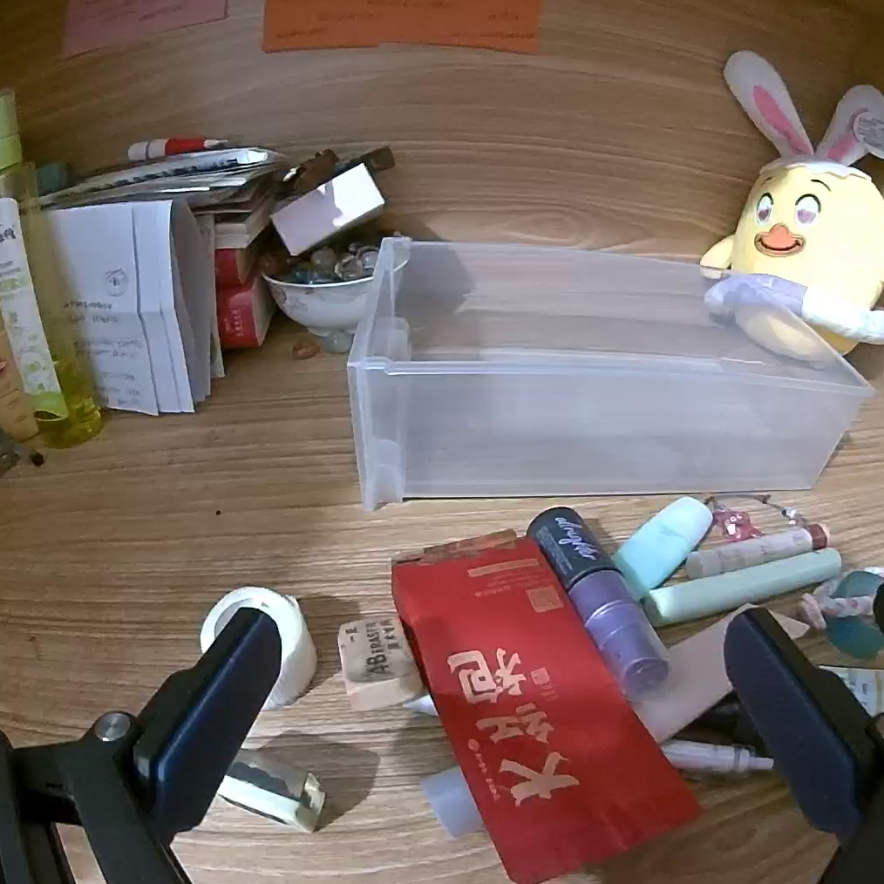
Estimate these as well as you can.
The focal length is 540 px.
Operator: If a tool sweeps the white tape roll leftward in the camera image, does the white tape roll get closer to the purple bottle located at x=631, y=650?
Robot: no
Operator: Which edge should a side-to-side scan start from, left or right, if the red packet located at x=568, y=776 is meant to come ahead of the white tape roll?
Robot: right
